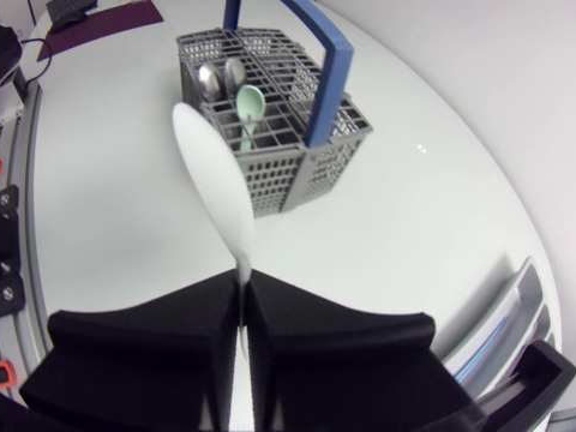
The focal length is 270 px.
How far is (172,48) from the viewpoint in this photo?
1.456 ft

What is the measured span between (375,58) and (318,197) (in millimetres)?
498

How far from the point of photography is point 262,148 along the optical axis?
0.733 feet

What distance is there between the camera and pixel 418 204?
0.385 metres

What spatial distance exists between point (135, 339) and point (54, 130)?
17.92 inches

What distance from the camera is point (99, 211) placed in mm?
265

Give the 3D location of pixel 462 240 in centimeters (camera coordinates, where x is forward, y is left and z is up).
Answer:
(37.7, -28.6, -4.3)

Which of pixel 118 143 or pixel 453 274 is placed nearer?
pixel 118 143

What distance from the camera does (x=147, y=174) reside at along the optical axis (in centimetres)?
30.4

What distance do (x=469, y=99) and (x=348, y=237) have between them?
55.1 cm

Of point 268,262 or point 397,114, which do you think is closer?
point 268,262

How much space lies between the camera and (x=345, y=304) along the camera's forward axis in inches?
11.38

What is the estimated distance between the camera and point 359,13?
2.225 feet

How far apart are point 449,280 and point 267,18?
0.723 metres

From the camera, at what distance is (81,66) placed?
375 millimetres

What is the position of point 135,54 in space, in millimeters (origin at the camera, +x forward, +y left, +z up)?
(417, 299, 329)

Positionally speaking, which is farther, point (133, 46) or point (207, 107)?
point (133, 46)

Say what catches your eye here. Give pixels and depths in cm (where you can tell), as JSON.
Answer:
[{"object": "white spoon", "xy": [211, 162]}, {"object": "green spoon", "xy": [247, 109], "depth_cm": 21.6}]
